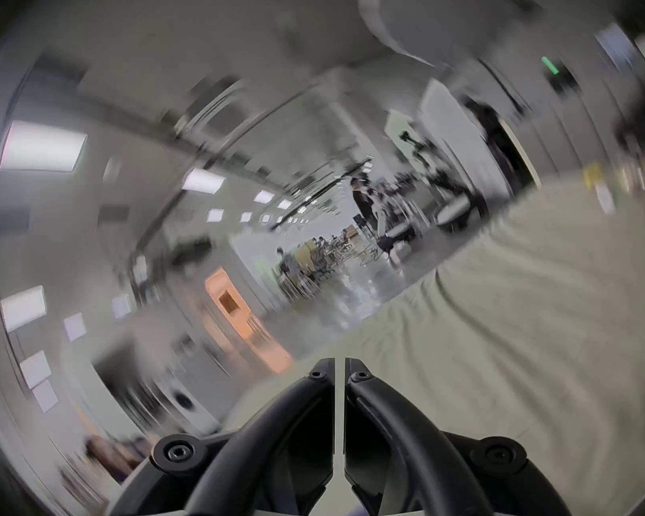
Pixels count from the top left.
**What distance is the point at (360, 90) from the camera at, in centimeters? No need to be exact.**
about 528 cm

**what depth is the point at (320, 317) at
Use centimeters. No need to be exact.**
about 403 cm

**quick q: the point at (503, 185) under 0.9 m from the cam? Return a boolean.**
false

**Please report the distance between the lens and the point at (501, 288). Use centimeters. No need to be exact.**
about 49 cm

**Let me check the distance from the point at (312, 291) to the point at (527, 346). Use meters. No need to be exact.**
about 5.84 m

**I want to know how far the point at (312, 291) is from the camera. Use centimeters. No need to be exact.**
about 605 cm

